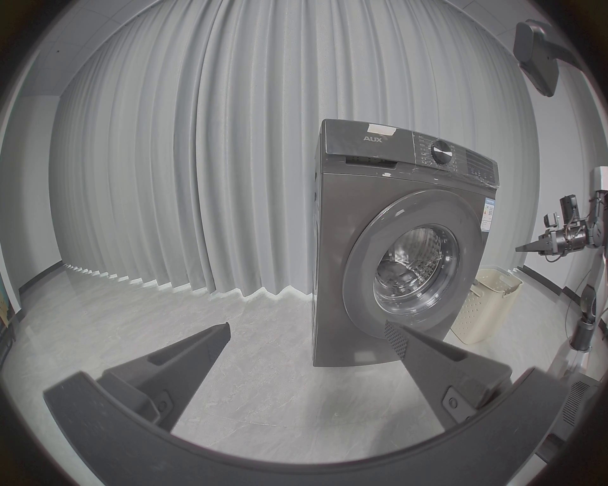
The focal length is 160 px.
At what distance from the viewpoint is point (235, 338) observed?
71.5 cm

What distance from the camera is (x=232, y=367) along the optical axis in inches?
22.04

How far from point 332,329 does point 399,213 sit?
39.8 centimetres

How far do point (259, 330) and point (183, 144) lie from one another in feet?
3.636

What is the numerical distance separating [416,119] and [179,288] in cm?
197.4

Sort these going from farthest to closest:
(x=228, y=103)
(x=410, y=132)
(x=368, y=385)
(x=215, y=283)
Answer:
(x=215, y=283), (x=228, y=103), (x=368, y=385), (x=410, y=132)

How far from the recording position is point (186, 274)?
103.0 centimetres

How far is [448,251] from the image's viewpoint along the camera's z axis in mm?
414

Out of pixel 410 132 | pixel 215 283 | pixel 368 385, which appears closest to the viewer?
pixel 410 132

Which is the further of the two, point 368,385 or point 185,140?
point 185,140

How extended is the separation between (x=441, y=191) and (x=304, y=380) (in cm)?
78.2

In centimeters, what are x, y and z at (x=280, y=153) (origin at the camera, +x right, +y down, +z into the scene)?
(-12.2, -47.3, 80.2)

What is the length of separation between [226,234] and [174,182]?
449mm

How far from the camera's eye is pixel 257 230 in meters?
0.931

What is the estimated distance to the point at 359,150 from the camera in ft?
1.015

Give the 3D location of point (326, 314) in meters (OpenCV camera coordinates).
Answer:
(0.071, 0.217, 0.466)

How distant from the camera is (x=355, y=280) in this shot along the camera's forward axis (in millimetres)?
392

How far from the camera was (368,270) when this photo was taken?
39.0 cm

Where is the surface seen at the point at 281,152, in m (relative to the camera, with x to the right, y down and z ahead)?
(-0.117, -0.479, 0.803)

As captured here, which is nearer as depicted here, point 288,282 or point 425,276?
point 425,276

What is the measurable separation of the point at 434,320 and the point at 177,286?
153.9 cm

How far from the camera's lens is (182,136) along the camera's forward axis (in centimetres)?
69.7
